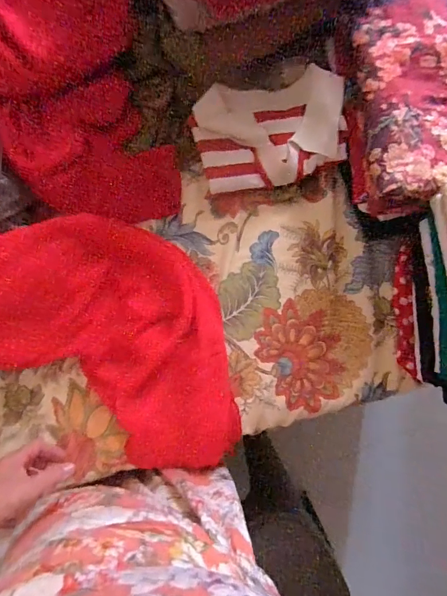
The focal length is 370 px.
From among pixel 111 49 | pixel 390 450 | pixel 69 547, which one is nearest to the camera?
pixel 69 547

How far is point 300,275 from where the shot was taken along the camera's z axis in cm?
60.9

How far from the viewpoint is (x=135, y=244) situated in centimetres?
58.1

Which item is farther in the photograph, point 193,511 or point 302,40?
point 302,40

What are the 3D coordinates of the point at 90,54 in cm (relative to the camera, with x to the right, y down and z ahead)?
(-18.3, -33.5, 51.3)

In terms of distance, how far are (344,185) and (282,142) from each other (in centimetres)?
12.1

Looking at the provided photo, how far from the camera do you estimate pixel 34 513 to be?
1.696ft

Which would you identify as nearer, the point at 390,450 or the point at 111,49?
the point at 111,49

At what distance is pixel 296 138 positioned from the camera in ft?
1.873

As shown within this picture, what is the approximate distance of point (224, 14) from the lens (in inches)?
20.45

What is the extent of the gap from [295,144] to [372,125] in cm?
11.5

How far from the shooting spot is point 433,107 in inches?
20.68

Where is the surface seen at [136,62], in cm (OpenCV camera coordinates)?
(-12.5, -33.6, 53.2)

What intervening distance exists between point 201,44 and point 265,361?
0.481 metres

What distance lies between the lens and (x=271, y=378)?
0.595 metres

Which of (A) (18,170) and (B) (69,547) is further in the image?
(A) (18,170)

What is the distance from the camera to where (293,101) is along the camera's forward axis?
573 mm

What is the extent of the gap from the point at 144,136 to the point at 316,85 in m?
0.270

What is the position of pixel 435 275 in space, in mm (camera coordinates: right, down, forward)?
(298, -32, 524)

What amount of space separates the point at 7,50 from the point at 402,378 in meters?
0.742

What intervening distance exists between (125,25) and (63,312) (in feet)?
1.352

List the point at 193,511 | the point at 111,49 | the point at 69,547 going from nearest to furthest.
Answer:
the point at 69,547, the point at 193,511, the point at 111,49

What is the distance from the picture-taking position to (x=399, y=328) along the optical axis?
606 mm
